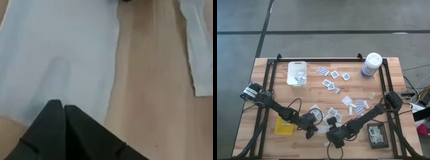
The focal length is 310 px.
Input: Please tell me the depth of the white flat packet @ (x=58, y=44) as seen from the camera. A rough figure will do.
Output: 0.14 m.
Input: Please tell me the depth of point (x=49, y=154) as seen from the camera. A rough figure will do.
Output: 0.07 m.
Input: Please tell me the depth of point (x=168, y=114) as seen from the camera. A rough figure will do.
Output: 0.18 m.
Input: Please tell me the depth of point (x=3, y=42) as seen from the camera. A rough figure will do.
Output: 0.12 m.
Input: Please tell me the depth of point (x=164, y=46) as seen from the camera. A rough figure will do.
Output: 0.19 m.
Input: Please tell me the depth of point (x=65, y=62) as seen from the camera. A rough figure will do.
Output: 0.14 m.
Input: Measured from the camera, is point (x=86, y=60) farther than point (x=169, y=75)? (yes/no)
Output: No.
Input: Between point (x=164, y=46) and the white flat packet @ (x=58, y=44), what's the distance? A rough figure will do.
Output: 0.08 m.
